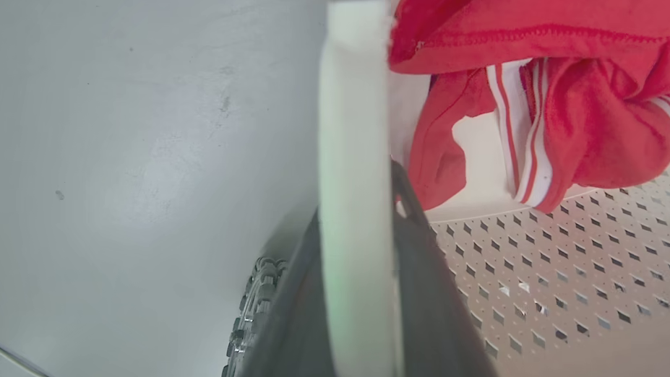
Where along the depth axis is the point at (204, 291), counting from the camera? Answer in a sentence. I'd say 53.7 centimetres.
the depth at the point at (95, 172)? Tell me briefly. Roughly 44.9 centimetres from the viewpoint.
Looking at this photo, what's the depth of the point at (39, 276)? Tell me briefly. Maybe 50.7 centimetres.
